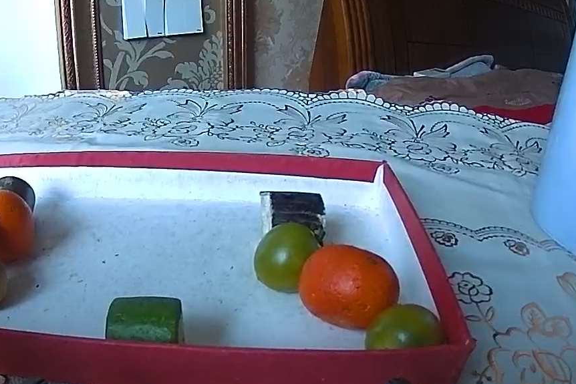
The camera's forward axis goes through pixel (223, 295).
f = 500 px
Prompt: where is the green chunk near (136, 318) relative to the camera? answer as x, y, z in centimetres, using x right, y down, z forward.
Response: [-3.0, 2.2, 18.6]

